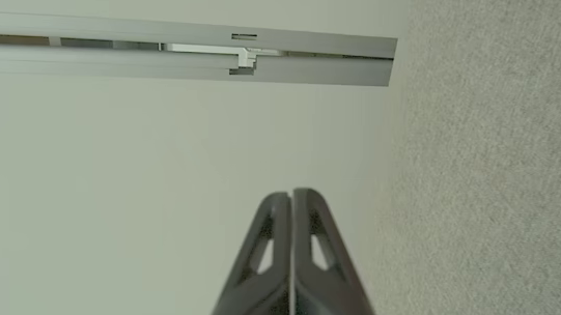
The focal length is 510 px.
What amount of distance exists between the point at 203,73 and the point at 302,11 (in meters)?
0.167

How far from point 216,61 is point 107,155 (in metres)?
0.240

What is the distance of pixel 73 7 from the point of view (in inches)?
27.31

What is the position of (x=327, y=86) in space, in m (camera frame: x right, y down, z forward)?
(0.072, -0.107, 0.774)

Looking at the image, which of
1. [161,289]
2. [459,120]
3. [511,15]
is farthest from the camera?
[161,289]

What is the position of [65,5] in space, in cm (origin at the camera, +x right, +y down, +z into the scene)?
(-29.0, -20.6, 69.2)

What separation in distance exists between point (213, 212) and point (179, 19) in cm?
34.2

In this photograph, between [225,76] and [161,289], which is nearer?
[225,76]

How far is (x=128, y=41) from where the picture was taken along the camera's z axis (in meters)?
0.731

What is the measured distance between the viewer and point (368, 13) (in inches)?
28.25

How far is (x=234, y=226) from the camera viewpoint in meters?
0.897

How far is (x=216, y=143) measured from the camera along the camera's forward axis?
817mm

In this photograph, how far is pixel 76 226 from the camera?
88.9cm

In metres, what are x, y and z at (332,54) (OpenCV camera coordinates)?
(0.077, -0.151, 0.756)

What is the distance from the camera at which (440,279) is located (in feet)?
0.986

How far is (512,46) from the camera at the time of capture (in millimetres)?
236

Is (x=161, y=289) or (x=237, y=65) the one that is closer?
(x=237, y=65)

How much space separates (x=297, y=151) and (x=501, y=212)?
598mm

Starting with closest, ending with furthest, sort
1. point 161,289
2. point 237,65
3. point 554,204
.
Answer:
point 554,204, point 237,65, point 161,289

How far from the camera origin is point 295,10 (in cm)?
71.1

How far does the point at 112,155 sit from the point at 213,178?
0.165m

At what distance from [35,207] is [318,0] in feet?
1.897

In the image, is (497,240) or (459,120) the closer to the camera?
(497,240)
